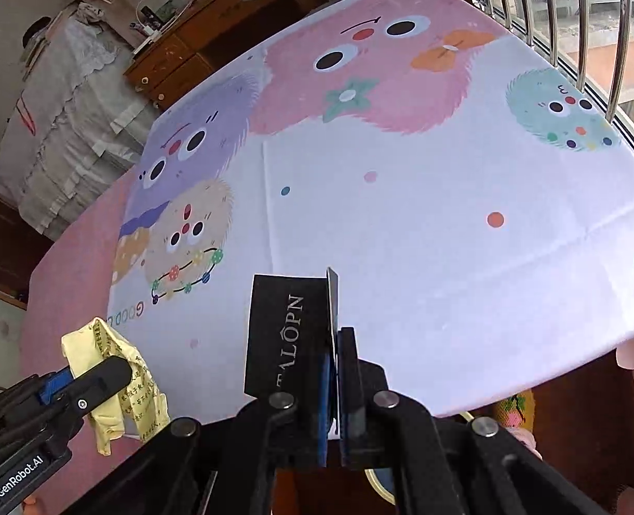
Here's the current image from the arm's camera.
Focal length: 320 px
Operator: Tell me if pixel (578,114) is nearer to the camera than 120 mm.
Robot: No
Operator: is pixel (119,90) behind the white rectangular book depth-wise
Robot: There isn't a white rectangular book in this view.
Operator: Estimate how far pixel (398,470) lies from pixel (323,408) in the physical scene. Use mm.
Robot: About 29 mm
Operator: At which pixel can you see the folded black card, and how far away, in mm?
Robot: (290,333), 131 mm
